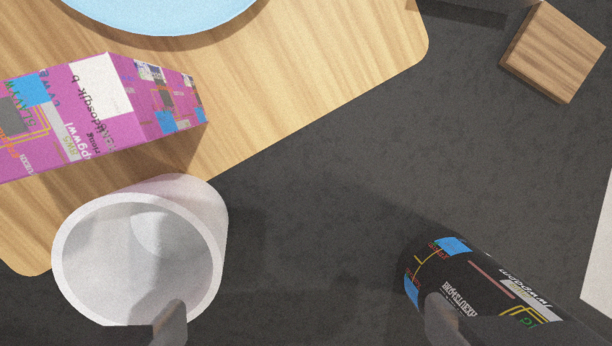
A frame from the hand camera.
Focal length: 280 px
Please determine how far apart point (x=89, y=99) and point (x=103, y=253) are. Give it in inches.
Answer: 4.7 inches
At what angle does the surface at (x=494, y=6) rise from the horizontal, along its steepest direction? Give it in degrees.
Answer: 90°
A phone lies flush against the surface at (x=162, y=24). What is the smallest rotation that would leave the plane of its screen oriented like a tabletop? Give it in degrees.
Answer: 29°
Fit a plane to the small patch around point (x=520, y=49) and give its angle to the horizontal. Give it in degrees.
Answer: 1°
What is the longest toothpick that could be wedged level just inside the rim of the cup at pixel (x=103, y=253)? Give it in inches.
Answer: 3.0 inches
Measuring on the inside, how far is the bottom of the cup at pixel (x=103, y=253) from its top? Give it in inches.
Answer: 2.2 inches
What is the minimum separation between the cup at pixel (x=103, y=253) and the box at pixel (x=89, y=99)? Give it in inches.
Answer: 0.8 inches
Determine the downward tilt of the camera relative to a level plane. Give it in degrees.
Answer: 74°
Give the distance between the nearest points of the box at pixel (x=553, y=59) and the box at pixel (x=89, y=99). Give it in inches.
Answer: 8.4 inches
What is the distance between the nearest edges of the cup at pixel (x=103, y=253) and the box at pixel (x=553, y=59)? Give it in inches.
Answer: 8.9 inches
